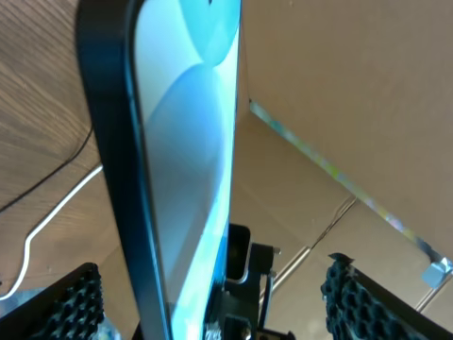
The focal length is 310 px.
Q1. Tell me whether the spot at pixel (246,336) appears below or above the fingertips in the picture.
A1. below

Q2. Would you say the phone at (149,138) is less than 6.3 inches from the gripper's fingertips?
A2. yep

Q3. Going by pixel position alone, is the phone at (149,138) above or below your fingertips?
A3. above

